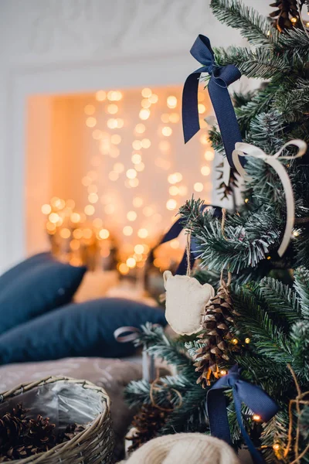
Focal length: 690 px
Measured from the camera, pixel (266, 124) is 0.782 m away.
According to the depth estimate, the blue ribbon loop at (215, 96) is 0.794 m from the camera.
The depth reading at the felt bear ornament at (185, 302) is 0.797 m.
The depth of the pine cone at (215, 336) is 0.766 m.
